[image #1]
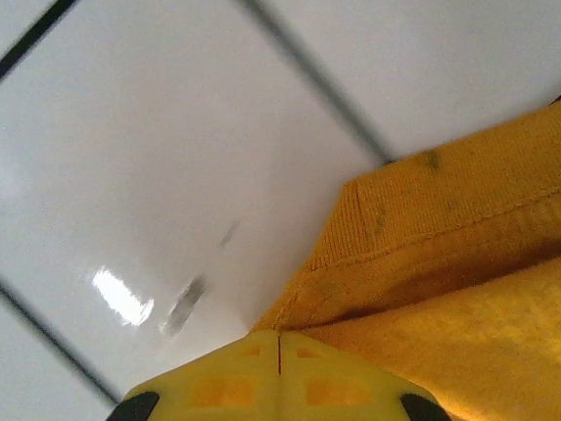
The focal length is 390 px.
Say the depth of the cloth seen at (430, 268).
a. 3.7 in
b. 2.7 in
a

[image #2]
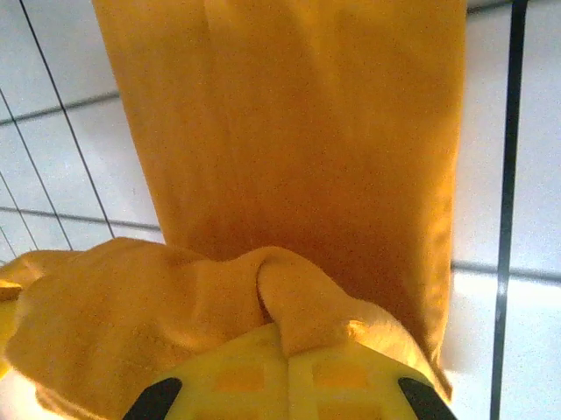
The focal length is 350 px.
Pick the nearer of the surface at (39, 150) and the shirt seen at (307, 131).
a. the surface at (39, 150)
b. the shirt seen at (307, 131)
b

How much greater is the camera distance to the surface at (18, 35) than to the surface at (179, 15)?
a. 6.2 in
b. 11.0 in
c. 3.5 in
c

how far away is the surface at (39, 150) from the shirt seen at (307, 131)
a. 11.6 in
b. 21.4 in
a

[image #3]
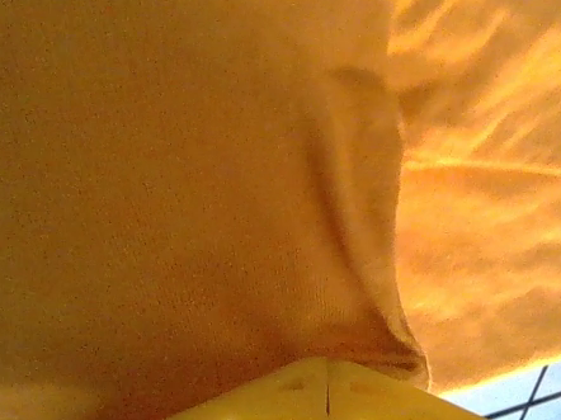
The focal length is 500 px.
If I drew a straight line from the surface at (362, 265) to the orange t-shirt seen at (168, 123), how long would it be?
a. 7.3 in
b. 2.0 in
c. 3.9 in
b

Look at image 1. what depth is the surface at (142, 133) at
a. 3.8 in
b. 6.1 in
a

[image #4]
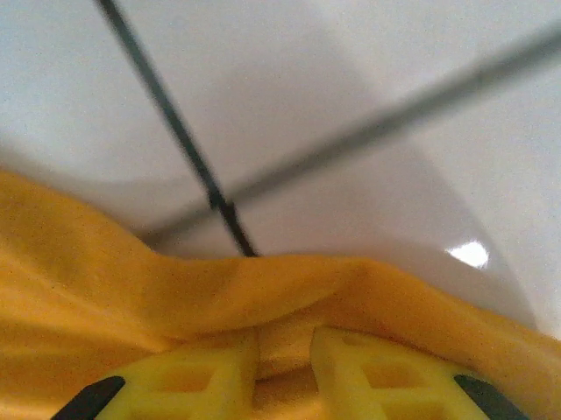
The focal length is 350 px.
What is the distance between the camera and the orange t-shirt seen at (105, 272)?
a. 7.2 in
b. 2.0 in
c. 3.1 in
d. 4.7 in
c

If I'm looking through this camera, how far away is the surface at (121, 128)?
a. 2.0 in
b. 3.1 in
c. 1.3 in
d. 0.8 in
b

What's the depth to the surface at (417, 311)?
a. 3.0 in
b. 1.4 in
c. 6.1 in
a

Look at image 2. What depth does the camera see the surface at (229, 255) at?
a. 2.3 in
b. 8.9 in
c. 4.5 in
b

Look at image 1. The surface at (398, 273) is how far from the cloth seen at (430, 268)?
0.3 in

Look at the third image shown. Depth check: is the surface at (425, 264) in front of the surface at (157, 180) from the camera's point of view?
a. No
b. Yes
a

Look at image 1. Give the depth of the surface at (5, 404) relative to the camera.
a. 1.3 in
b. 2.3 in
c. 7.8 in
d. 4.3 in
d

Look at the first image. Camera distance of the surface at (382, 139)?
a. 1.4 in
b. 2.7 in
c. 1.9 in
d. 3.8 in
d

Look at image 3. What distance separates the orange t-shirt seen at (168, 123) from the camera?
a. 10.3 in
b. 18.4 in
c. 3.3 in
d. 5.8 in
c

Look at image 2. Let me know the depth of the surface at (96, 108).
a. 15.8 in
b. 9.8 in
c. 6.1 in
b

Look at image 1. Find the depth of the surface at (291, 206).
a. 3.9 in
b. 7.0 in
a

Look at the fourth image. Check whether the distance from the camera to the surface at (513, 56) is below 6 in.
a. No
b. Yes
b

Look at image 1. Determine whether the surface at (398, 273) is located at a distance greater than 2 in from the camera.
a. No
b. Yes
b

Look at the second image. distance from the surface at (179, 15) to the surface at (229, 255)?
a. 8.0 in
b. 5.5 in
b

